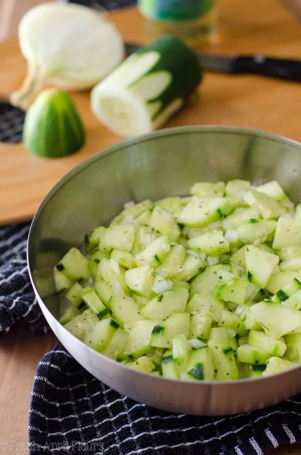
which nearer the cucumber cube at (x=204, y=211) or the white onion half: the cucumber cube
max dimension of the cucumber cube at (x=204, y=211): 3.3 cm
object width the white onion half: 7.3 cm
